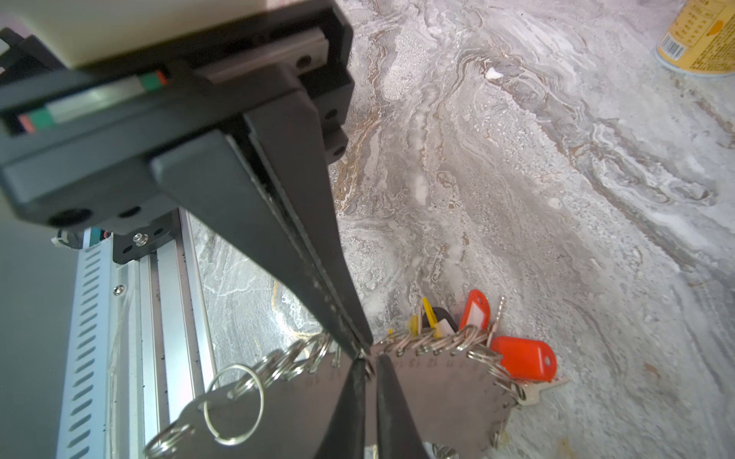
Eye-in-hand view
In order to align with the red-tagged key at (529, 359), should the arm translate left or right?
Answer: To grasp the red-tagged key at (529, 359), the jaws have to slide right.
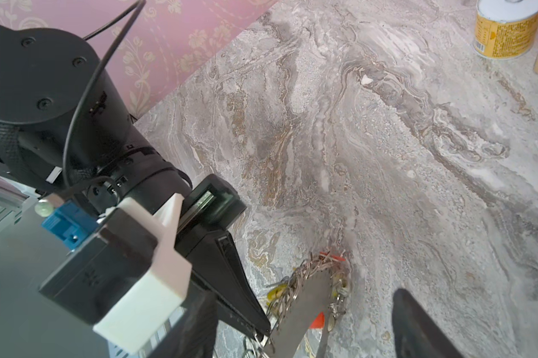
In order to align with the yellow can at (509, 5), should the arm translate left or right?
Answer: To grasp the yellow can at (509, 5), the jaws have to slide right.
